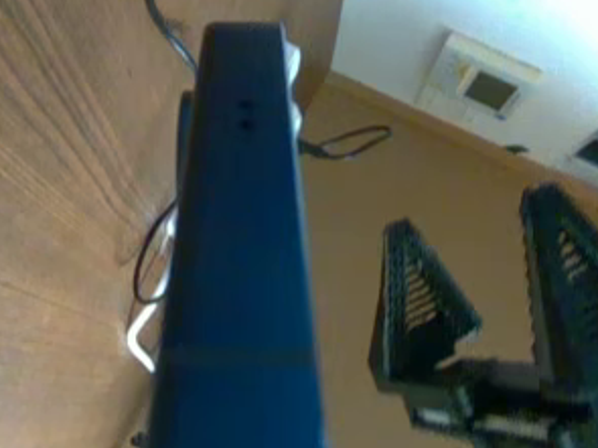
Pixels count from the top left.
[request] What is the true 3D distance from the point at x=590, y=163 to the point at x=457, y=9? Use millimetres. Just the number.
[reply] 371
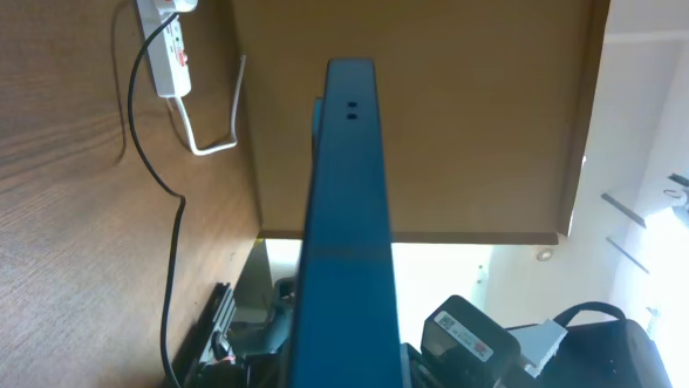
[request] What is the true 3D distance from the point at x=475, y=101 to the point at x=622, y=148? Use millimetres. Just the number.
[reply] 2182
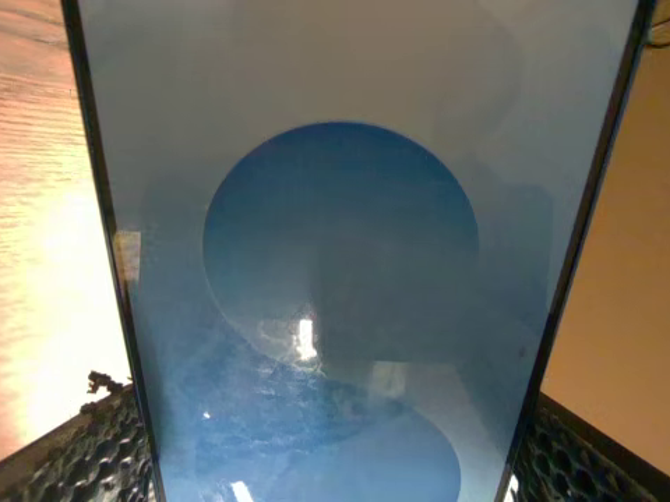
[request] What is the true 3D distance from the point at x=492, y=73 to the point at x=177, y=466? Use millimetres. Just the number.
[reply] 91
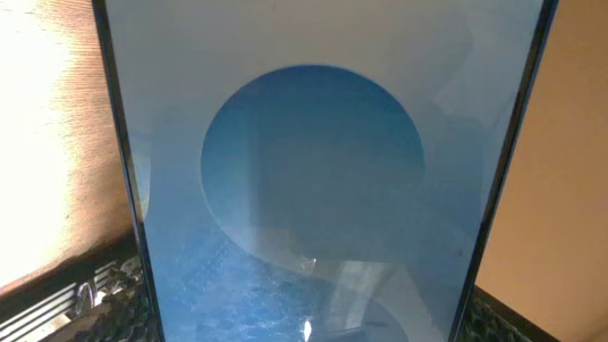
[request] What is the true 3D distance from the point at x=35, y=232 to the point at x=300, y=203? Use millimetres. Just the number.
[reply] 317
